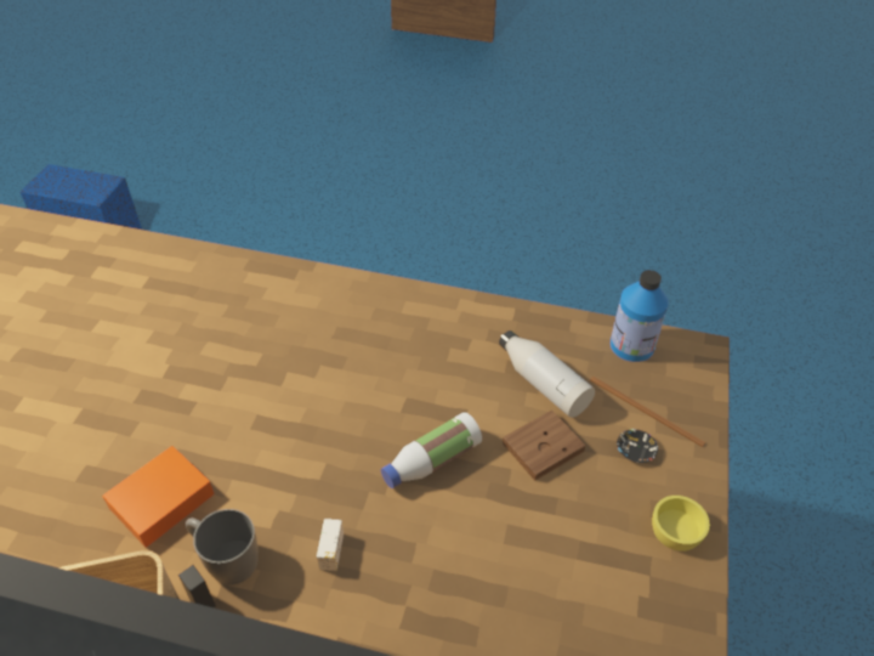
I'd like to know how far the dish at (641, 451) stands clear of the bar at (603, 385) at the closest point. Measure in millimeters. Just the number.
37
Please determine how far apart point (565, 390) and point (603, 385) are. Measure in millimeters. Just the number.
94
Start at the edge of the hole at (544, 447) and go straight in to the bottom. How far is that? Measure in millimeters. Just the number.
4
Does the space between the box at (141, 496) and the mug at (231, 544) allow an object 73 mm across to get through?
no
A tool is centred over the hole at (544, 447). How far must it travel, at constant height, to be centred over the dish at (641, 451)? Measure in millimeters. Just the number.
131
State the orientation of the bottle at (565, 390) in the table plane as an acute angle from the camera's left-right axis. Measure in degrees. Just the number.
51
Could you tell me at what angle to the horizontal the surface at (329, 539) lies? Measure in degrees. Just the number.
0
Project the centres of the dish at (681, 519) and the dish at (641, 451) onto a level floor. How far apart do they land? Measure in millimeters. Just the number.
129
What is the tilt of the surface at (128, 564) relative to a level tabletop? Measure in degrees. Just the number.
89
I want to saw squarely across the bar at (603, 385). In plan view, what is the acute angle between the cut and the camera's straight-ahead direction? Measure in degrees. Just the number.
40
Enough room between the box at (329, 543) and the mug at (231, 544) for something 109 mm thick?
no
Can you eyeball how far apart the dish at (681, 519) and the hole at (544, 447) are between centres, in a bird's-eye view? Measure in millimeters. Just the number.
201
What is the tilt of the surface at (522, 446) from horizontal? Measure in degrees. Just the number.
1
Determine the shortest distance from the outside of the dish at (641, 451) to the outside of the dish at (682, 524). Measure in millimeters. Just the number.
67
